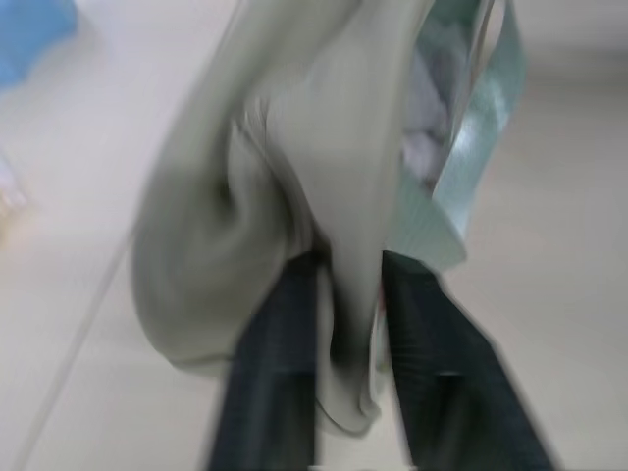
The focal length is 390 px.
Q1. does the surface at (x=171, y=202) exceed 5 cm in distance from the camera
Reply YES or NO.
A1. YES

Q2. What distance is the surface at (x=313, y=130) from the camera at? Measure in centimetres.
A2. 8.4 cm

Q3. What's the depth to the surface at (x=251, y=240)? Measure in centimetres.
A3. 9.3 cm

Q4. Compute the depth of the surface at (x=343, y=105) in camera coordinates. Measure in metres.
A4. 0.083 m

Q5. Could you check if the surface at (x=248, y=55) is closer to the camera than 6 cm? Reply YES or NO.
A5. NO

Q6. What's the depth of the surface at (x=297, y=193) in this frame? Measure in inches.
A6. 3.4 in

